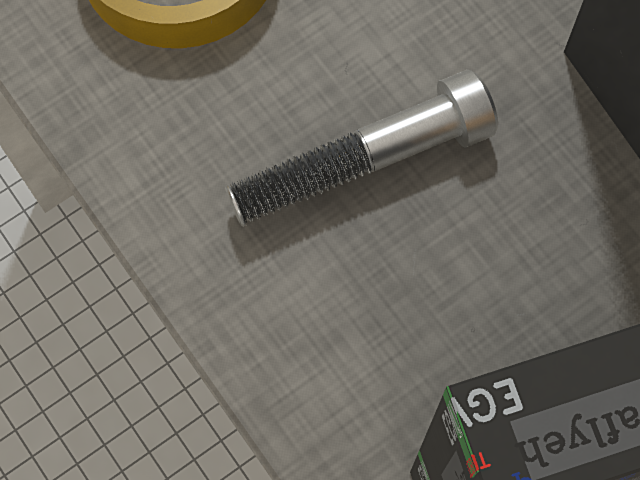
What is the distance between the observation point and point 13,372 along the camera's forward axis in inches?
57.23

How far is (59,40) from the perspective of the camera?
0.575 meters

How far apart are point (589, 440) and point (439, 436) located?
63mm

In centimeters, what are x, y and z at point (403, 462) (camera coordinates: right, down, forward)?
(3.4, 9.1, 51.5)

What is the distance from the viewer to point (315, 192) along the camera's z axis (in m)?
0.536

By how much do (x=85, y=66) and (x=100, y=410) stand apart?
3.021 ft

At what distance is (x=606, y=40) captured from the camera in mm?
525

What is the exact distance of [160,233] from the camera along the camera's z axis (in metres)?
0.546

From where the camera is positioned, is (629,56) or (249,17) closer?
(629,56)

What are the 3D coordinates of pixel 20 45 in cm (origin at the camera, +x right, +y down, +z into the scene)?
(-13.6, -8.9, 57.5)

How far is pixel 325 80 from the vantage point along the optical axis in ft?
1.863

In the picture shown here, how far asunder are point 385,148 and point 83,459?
3.215 ft

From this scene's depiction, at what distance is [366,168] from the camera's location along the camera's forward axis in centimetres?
53.6

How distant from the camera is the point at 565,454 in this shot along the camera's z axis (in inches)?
13.30

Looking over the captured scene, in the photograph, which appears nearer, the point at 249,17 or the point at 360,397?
the point at 360,397

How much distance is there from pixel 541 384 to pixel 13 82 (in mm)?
320

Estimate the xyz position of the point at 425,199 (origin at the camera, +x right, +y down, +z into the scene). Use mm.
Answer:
(46, -18, 550)

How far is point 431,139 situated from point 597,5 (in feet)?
0.286

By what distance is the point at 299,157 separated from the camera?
0.539 meters

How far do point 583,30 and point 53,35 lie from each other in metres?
0.237
